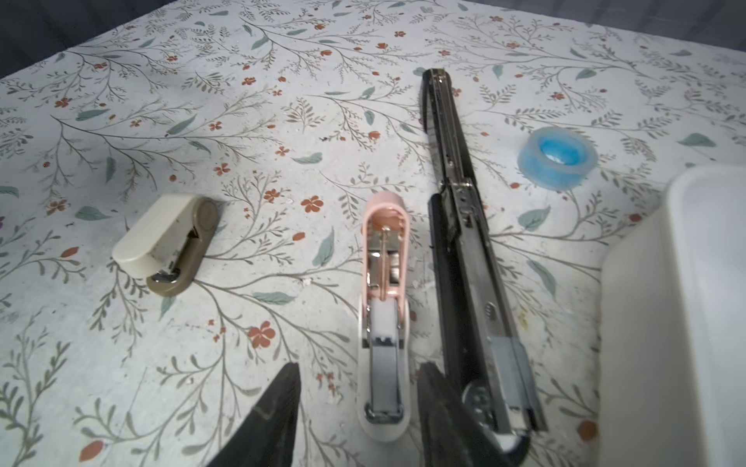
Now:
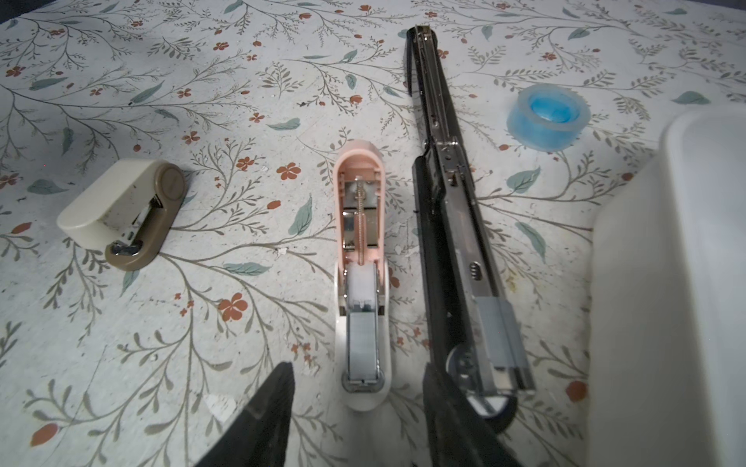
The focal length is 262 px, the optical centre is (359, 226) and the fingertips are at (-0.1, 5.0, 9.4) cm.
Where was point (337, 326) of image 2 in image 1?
[360, 358]
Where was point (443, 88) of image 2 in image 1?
[457, 128]
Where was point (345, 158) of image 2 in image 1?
[374, 210]
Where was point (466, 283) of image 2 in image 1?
[480, 322]
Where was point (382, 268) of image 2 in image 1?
[403, 305]
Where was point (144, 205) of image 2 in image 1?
[184, 237]
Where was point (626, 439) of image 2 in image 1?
out of view
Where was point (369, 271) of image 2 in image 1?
[391, 307]
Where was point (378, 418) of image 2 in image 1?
[398, 449]
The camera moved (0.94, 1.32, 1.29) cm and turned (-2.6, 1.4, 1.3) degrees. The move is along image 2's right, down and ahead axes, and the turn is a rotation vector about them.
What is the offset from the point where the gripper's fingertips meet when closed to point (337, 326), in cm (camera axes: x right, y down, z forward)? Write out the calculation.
Match in image 1: (360, 358)
Lens distortion: small
With the camera's turn undone = (360, 358) rotated by (2.6, -1.4, -1.3) degrees = (356, 343)
Shift in x = 356 − 337 = 19 px
Pixels from centre = 356 − 359 = -3 px
Depth = (focal length × move right − pixels from centre × move ahead) ÷ shift = (262 × 0.94 − (-3) × 1.29) ÷ 19 = (246.28 − (-3.87)) ÷ 19 = 250.15 ÷ 19 = 13.2 cm
Right of the camera ≈ -1.1 cm
Down from the camera ≈ 4.7 cm
Offset = (right, down, depth) − fingertips = (-1.1, 4.7, 13.2) − (-0.1, 5.0, 9.4) = (-1.0, -0.3, 3.8) cm
Would closing now pinch that exact spot? no
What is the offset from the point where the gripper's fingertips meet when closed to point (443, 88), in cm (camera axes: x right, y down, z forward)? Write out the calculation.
Match in image 1: (457, 128)
Lens distortion: small
With the camera's turn undone = (457, 128) rotated by (2.6, -1.4, -1.3) degrees = (449, 113)
Shift in y = 113 − 88 = 25 px
Pixels from centre = 113 − 226 = -113 px
Depth = (focal length × move down − pixels from centre × move ahead) ÷ shift = (262 × 1.32 − (-113) × 1.29) ÷ 25 = (345.84 − (-145.77)) ÷ 25 = 491.61 ÷ 25 = 19.7 cm
Right of the camera ≈ 6.4 cm
Down from the camera ≈ -9.8 cm
Offset = (right, down, depth) − fingertips = (6.4, -9.8, 19.7) − (-0.1, 5.0, 9.4) = (6.5, -14.8, 10.3) cm
Would closing now pinch that exact spot? no
